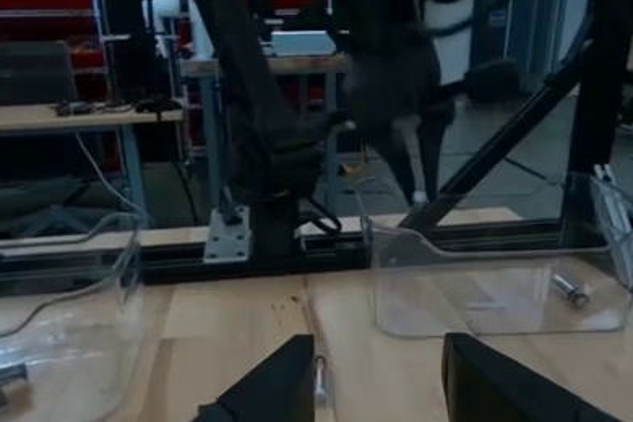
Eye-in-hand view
(1) Hit the small black-and-copper cylindrical battery at <10, 393> from its left side, as seen in the image: would it move toward the picture's middle?
Options: yes | no
Solution: yes
(2) On a round trip from its current spot to the small grey battery at <570, 291> and back, does the gripper's outbound leg head left in the camera view?
Options: yes | no
Solution: no
(3) With the photo rotated by one half turn, is the small grey battery at <570, 291> to the right or left of the small black-and-copper cylindrical battery at <10, 393>?
Options: right | left
Solution: left
